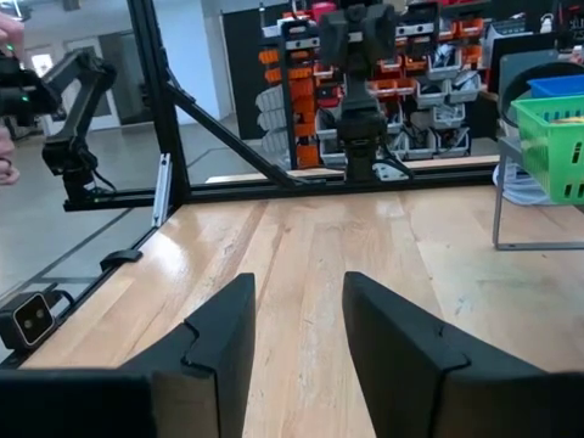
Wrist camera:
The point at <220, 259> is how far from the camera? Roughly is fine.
55 cm.
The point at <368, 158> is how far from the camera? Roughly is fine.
72 cm.
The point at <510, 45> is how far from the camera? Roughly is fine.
205 cm.
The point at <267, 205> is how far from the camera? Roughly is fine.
74 cm.
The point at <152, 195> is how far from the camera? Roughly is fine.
81 cm.
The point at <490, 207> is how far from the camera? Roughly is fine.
63 cm.
